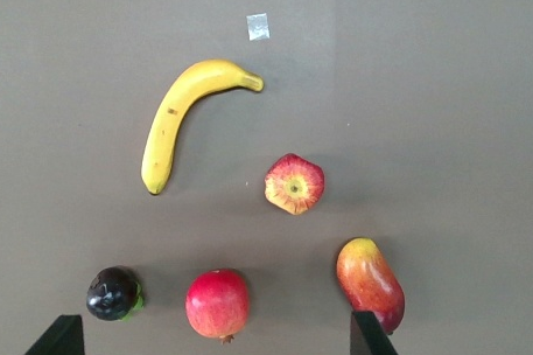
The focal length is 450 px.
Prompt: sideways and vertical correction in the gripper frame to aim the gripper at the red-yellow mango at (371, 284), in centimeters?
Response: right: 15cm, down: 12cm

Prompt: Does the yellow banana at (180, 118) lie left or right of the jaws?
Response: left

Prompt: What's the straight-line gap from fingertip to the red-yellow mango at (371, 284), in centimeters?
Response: 40cm

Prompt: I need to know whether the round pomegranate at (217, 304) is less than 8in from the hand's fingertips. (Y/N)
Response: N

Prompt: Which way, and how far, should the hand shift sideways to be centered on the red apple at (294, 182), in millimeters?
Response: right: 61mm

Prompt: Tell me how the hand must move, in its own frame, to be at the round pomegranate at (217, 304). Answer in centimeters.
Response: left: 3cm, down: 14cm, forward: 34cm

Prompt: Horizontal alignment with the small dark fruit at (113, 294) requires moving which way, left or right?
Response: left

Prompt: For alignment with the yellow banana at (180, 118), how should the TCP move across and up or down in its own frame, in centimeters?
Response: left: 7cm, up: 7cm

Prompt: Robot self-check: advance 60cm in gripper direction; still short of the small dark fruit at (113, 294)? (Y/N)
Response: N

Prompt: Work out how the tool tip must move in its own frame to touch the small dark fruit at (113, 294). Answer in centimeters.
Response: left: 15cm, down: 14cm, forward: 36cm

